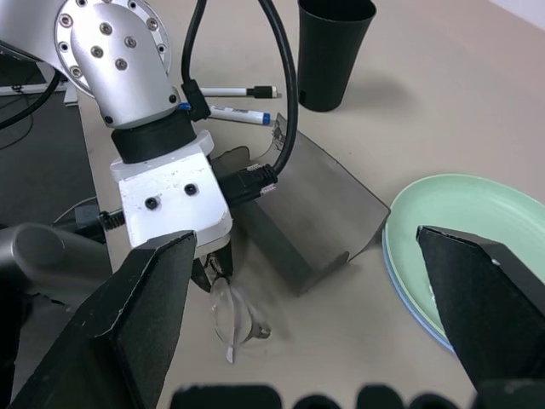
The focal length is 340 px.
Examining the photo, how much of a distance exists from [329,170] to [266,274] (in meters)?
0.11

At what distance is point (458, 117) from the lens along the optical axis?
418mm

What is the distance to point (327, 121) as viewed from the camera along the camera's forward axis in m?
0.40

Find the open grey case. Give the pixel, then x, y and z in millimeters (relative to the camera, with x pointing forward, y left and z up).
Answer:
[314,213], at (311, -42, -7)

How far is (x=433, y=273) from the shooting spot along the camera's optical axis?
0.09 metres

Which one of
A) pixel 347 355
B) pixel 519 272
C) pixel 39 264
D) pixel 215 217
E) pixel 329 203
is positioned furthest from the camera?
pixel 39 264

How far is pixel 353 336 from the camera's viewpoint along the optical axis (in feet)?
0.82

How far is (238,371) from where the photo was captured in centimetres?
23.4

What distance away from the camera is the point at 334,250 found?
27.7 cm

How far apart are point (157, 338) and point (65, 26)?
0.19 meters

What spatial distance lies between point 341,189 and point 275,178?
0.393 ft

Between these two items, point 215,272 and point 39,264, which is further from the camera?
point 39,264

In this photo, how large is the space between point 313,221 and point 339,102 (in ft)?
0.61

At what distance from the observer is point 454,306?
8.3cm

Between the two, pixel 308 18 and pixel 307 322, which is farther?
pixel 308 18

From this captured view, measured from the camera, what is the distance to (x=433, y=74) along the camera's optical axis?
1.551 ft

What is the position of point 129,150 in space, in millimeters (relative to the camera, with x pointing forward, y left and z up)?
(200, 84, 33)

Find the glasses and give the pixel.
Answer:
[235,319]

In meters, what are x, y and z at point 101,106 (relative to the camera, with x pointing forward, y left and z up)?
(0.192, 0.097, 0.058)
